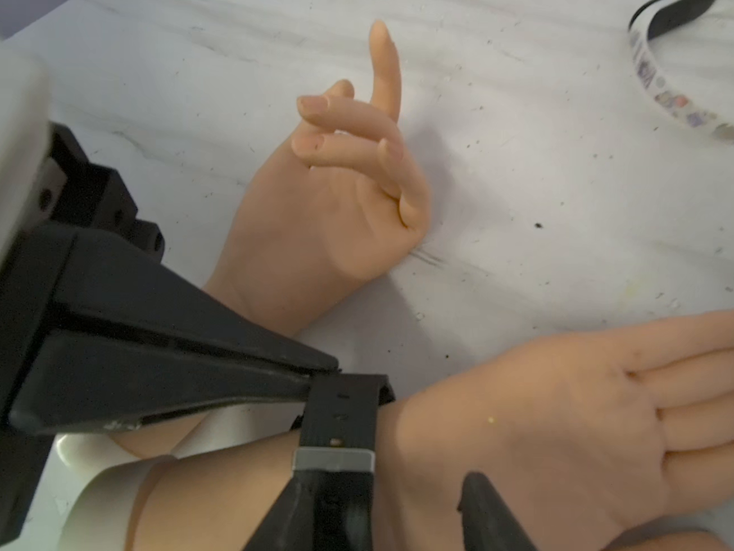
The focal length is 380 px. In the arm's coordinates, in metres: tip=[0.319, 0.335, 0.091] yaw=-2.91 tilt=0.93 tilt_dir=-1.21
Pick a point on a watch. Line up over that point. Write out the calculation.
Watch: pixel (339, 416)
Where the gripper would land: (394, 495)
Offset right in the image ≈ -0.013 m
Offset up in the image ≈ 0.018 m
Image right, in the arm's axes = (cos(yaw), sin(yaw)) = (cos(-2.91), sin(-2.91)) = (-0.973, -0.230)
Image up, in the arm's axes = (-sin(yaw), cos(yaw)) = (0.230, -0.973)
Move = offset right × image right + offset up × image up = -0.013 × (-0.973, -0.230) + 0.018 × (0.230, -0.973) = (0.017, -0.015) m
Target = tip + move = (0.319, 0.335) + (0.017, -0.015) = (0.336, 0.320) m
Distance to move = √(0.017² + (-0.015)²) = 0.023 m
Lined up before moving (within 0.02 m)? 0.023 ≥ 0.02, so no
